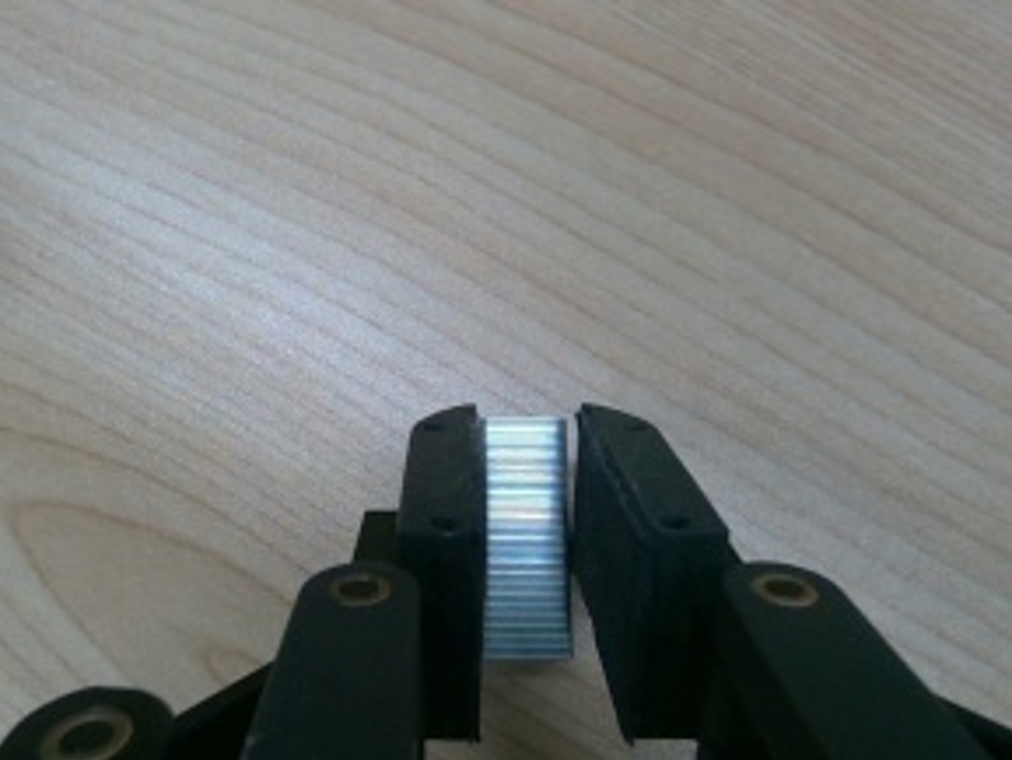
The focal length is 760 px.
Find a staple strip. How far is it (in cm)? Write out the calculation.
Position in the image: (527, 534)
Edge pixels: (525, 417), (528, 659)
Size in pixels = √((528 - 525)² + (659 - 417)²) = 242 px
Actual size ≈ 3.1 cm
Depth = focal length · actual size / size in pixels = 760 · 3.1 / 242 = 9.7 cm
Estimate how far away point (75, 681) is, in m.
0.12
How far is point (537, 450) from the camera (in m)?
0.10
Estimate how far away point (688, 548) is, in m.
0.07
